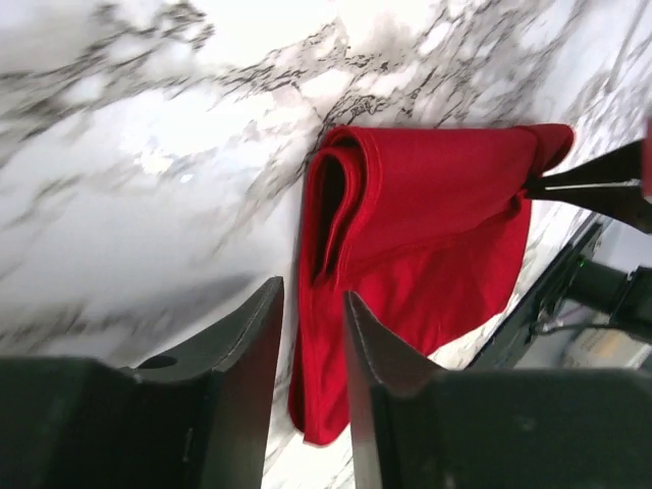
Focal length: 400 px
Let me know the depth of pixel (213, 303). [inches] No need to be exact. Just the number.
6
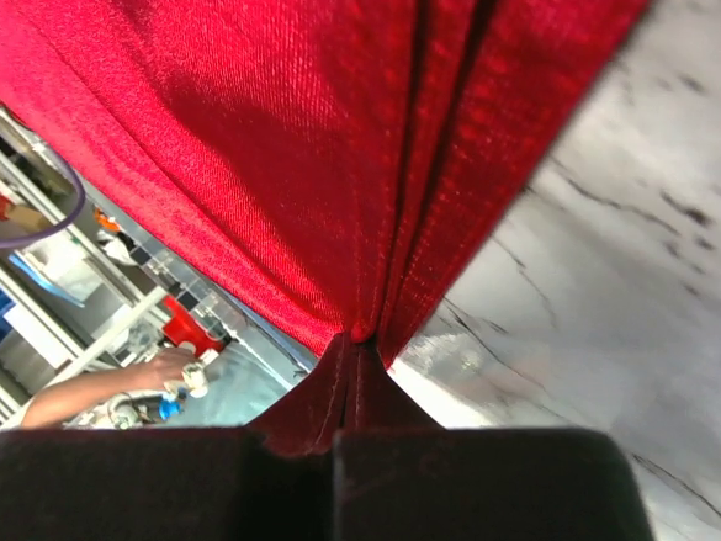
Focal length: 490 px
Let me know the depth of pixel (42, 179). [inches] No need to be exact. Just the number.
90
